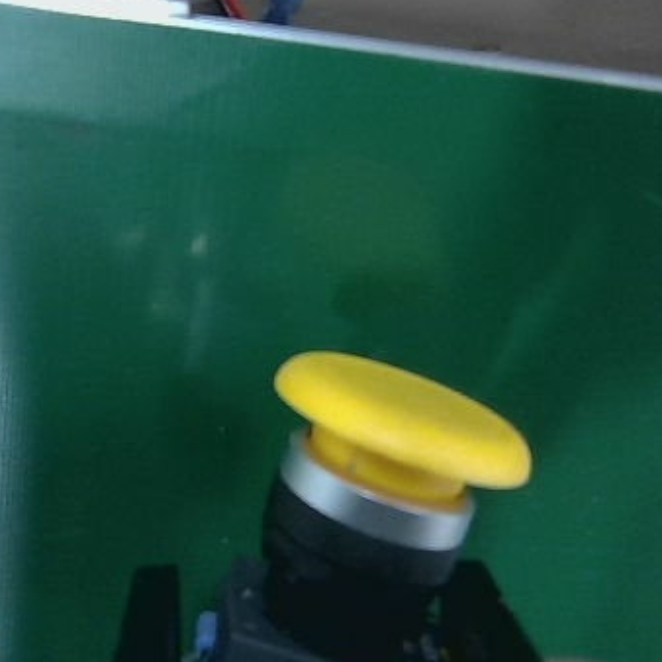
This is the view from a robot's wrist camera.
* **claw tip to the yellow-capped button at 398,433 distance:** 5 centimeters
